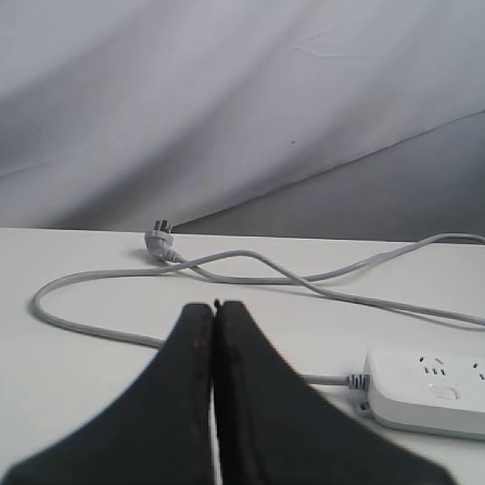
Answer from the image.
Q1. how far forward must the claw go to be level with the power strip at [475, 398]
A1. Roughly 22.4 cm ahead of the tips.

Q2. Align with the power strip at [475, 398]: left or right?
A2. Hmm, right.

